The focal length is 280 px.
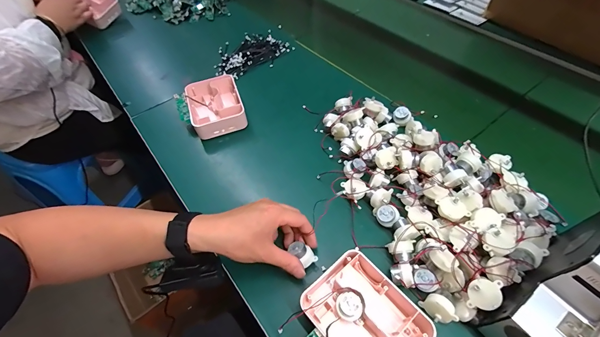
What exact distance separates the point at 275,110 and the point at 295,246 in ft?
1.039

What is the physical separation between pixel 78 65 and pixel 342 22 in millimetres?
814

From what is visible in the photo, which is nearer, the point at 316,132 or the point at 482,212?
the point at 482,212

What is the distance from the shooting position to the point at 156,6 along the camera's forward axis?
2.766 feet

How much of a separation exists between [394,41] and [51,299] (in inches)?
49.48

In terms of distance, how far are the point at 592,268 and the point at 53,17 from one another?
3.524 ft

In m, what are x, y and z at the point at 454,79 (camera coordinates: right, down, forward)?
(0.349, -0.200, 0.634)

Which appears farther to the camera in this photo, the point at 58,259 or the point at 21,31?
the point at 21,31

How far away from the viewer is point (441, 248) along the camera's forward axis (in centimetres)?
34.1

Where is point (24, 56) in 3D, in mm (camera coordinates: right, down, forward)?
(-583, -237, 598)

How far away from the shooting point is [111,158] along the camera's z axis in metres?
1.216

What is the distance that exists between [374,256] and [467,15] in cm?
75.4

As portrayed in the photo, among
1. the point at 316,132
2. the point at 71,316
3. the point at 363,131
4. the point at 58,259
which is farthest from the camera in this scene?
the point at 71,316

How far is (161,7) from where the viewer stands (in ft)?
2.738

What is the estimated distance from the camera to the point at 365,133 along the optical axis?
18.10 inches

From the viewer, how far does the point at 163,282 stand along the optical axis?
13.29 inches

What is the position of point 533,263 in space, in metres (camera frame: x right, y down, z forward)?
(0.271, 0.110, 0.328)

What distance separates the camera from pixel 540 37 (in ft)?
2.226

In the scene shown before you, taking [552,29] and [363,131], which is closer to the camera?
[363,131]

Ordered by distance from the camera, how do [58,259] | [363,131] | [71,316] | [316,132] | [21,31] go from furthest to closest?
[71,316] > [21,31] > [316,132] > [363,131] > [58,259]

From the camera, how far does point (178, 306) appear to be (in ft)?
2.782

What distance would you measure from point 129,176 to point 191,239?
1.202 metres

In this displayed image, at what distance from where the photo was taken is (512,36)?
0.715 m
